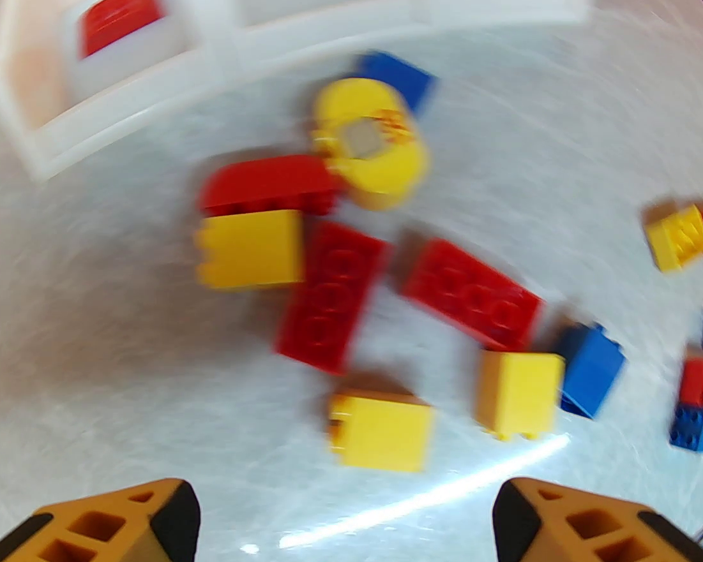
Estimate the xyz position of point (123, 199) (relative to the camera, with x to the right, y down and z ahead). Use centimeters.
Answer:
(-12.6, -4.6, 20.9)

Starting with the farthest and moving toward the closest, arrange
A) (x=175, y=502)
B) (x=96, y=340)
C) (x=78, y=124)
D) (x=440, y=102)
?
(x=440, y=102), (x=96, y=340), (x=78, y=124), (x=175, y=502)

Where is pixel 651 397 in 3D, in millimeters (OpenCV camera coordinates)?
(201, 76, 221)

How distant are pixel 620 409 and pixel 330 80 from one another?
0.266 metres

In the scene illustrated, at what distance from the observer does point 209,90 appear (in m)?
0.189

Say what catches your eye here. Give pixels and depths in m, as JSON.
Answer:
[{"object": "square yellow brick", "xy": [382, 428], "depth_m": 0.177}, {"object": "red rounded brick", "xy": [118, 20], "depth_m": 0.202}]

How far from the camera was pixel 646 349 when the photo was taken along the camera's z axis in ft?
0.735

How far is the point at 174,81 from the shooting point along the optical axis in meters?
0.178

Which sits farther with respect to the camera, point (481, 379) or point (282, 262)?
point (481, 379)

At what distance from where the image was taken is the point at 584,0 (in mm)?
207

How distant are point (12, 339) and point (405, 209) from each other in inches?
9.70

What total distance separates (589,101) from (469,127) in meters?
0.104

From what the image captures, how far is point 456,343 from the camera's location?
0.215 metres

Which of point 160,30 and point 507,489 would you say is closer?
point 507,489

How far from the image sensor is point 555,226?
0.742 feet

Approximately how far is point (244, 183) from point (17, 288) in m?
0.163

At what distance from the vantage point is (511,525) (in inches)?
3.13

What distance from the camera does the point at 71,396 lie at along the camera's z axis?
0.641ft
